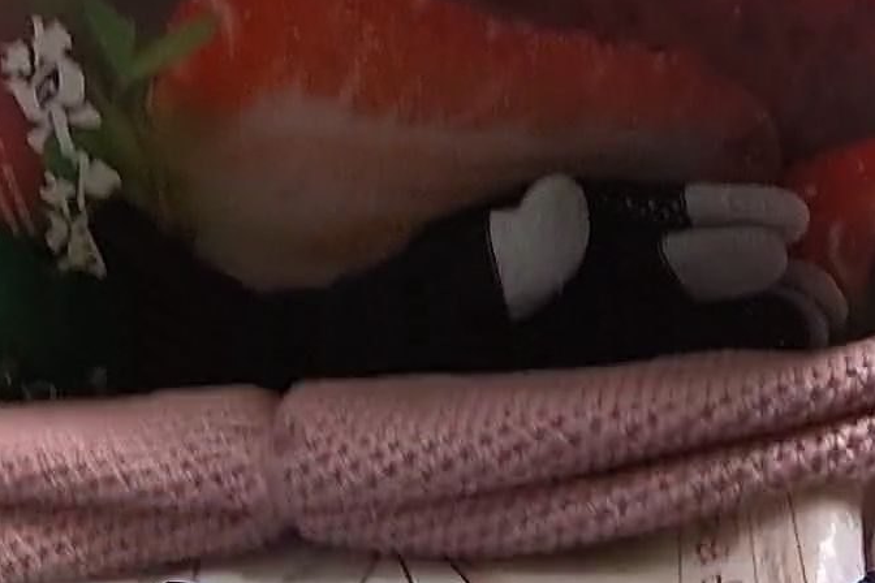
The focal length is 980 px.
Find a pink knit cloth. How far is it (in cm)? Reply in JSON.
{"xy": [521, 463], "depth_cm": 18.2}
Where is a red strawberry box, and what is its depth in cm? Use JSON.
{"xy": [304, 35], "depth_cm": 21.0}
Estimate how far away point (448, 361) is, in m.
0.218
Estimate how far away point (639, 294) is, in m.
0.212
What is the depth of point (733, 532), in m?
0.177
